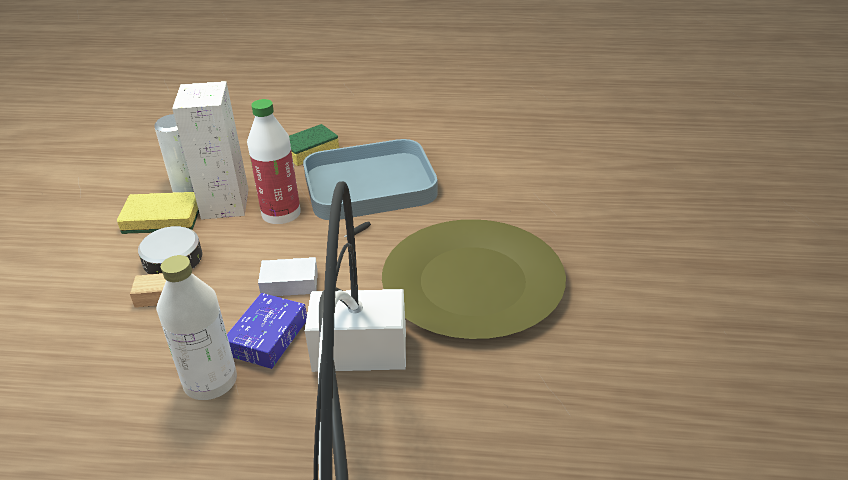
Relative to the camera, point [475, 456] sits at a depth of 79.9 cm.
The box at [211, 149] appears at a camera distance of 108.9 cm.
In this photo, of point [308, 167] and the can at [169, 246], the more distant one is point [308, 167].
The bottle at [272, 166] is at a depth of 108.4 cm.
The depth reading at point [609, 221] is 113.1 cm.
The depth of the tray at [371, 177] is 124.1 cm.
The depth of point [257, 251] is 109.5 cm.
